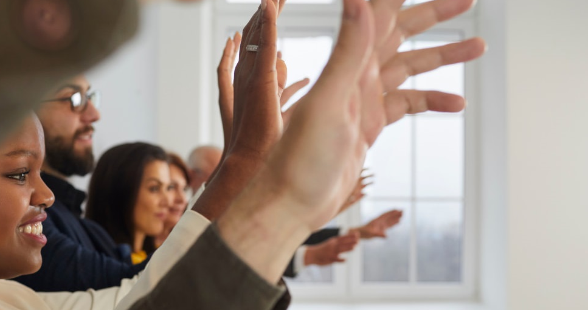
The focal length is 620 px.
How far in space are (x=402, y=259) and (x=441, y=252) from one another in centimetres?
23

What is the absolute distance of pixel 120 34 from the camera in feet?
0.70

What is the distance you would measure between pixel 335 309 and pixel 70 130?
243 centimetres

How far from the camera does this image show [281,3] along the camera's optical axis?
549 millimetres

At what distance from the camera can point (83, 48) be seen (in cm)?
22

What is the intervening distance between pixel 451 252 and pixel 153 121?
1.82 metres

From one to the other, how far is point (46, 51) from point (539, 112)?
3.32m

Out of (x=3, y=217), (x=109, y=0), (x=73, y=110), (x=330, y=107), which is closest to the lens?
(x=109, y=0)

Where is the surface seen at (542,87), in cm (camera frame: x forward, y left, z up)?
(325, -129, 35)

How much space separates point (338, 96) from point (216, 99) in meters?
3.16

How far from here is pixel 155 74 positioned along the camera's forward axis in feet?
10.2

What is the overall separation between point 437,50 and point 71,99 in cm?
79

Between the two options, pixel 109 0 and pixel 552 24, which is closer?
pixel 109 0

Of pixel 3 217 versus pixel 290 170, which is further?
pixel 3 217

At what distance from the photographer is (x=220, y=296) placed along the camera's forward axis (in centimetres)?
33

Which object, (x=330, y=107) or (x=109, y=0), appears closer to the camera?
(x=109, y=0)

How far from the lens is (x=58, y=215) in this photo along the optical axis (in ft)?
3.64

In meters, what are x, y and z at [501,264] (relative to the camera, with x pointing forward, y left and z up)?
(3.28, -1.08, -0.57)

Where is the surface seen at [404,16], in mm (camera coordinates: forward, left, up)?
(397, -70, 89)

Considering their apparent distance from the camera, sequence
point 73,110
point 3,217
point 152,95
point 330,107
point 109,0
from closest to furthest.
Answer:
1. point 109,0
2. point 330,107
3. point 3,217
4. point 73,110
5. point 152,95

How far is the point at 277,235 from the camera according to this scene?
0.33 m

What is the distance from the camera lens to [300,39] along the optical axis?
3.47 m

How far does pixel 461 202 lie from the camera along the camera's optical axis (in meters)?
3.56
